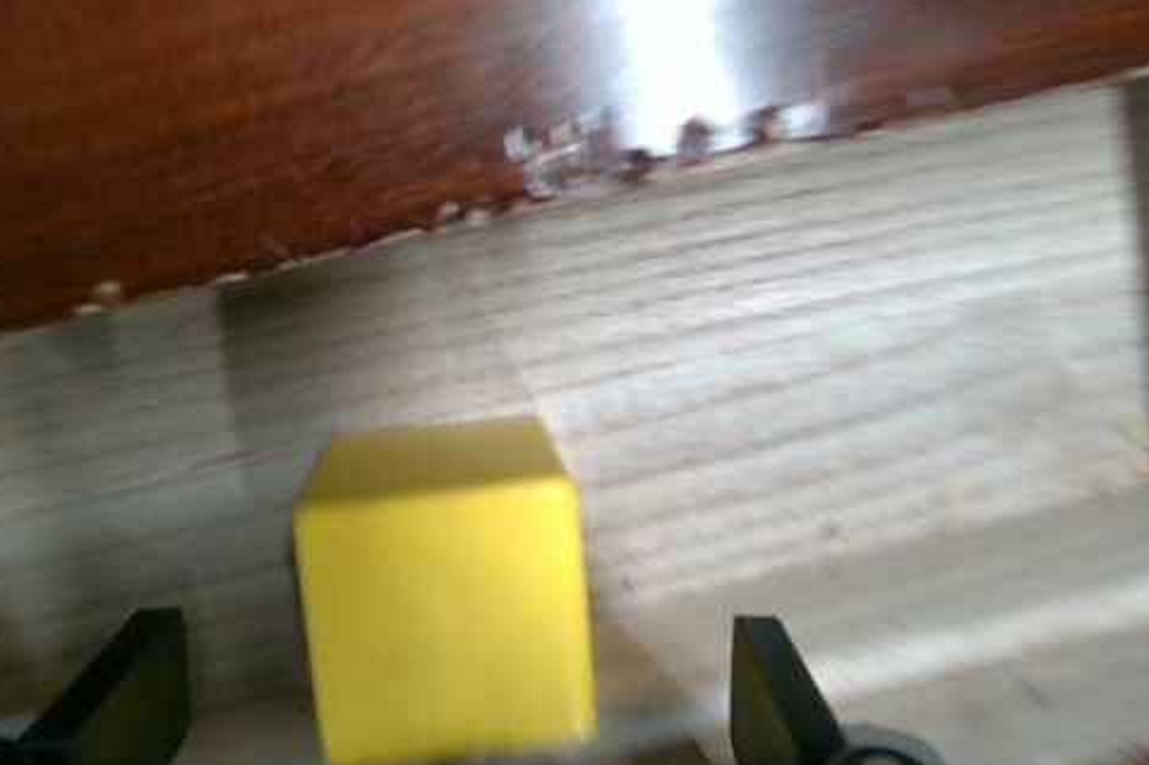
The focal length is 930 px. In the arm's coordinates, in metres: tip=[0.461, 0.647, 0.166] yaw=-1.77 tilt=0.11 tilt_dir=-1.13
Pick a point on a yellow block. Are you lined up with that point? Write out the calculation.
Yellow block: pixel (435, 535)
Going straight down, the gripper lands at: (467, 638)
Gap right in the image: about -0.006 m
Gap up in the image: about 0.022 m
Image right, in the arm's axes = (cos(yaw), sin(yaw)) = (cos(-1.77), sin(-1.77)) = (-0.198, -0.980)
Image up, in the arm's axes = (-sin(yaw), cos(yaw)) = (0.980, -0.198)
Move = gap right * image right + gap up * image up = -0.006 * (-0.198, -0.980) + 0.022 * (0.980, -0.198) = (0.023, 0.002) m
Target = tip + move = (0.461, 0.647) + (0.023, 0.002) = (0.484, 0.649) m
Distance to move = sqrt(0.023^2 + 0.002^2) = 0.023 m
Lined up (within 0.02 m)? 0.023 >= 0.02, so no
